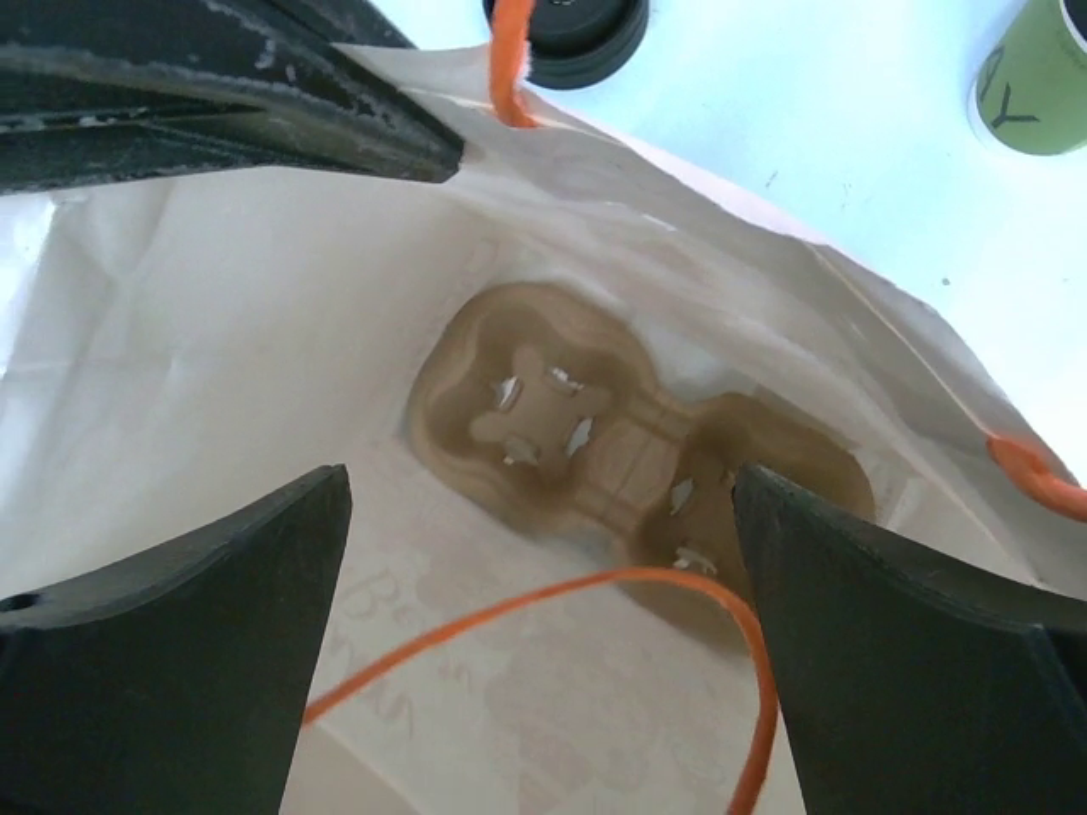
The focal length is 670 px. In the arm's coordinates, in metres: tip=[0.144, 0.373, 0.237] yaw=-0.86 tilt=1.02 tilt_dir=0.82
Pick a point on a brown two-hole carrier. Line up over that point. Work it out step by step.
Brown two-hole carrier: at (629, 445)
Going straight down, the gripper lands at: (612, 479)
Offset right in the picture ≈ 0.009 m
Offset up in the picture ≈ 0.018 m
Picture right, in the arm's axes = (cos(yaw), sin(yaw)) = (cos(-0.86), sin(-0.86)) = (0.652, -0.758)
Picture up, in the arm's axes = (-sin(yaw), cos(yaw)) = (0.758, 0.652)
Move = offset right × picture right + offset up × picture up = 0.009 × (0.652, -0.758) + 0.018 × (0.758, 0.652) = (0.020, 0.005) m
Goal = tip + move = (0.144, 0.373) + (0.020, 0.005) = (0.164, 0.378) m
Length of the move = √(0.020² + 0.005²) = 0.021 m
Lined up to begin with (within 0.02 m)? 0.021 ≥ 0.02, so no
